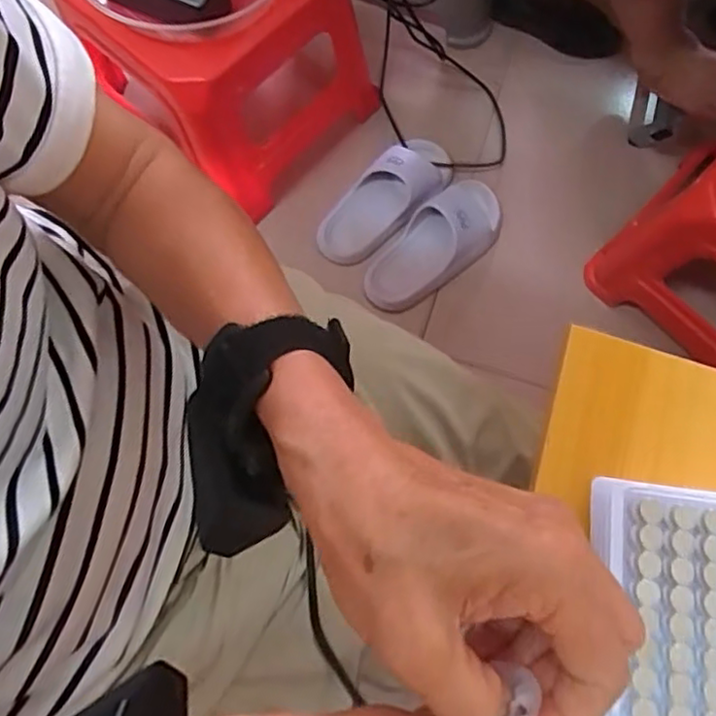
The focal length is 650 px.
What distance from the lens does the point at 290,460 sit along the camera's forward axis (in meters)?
0.227

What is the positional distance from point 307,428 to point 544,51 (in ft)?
3.106

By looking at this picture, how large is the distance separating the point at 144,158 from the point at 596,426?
26.6 cm

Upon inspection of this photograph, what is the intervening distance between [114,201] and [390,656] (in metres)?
0.218

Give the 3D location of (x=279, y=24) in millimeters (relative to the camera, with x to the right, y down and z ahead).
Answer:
(-95, -411, 755)

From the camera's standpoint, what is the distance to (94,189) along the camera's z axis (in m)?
0.299

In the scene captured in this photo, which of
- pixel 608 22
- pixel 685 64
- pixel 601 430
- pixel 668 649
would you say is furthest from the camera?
pixel 608 22

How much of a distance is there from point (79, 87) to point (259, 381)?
0.471ft

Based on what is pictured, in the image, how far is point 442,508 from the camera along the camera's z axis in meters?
0.210

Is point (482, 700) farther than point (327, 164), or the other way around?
point (327, 164)

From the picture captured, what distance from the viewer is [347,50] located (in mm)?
786

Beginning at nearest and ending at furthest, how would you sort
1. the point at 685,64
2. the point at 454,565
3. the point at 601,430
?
the point at 454,565 → the point at 601,430 → the point at 685,64

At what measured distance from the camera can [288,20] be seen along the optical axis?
2.457 feet

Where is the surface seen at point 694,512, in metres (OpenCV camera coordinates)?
(0.163, 0.072, 0.311)

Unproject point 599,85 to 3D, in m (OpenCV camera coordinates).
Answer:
(0.396, -0.443, 0.960)

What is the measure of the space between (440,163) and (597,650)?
0.773 meters

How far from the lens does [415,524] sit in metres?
0.208

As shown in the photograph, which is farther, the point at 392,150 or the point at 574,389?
the point at 392,150

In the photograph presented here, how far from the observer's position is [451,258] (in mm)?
847

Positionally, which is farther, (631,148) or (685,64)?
(631,148)

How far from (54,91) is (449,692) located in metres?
0.257

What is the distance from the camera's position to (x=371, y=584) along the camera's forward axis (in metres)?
0.207

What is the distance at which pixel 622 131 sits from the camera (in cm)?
97.8
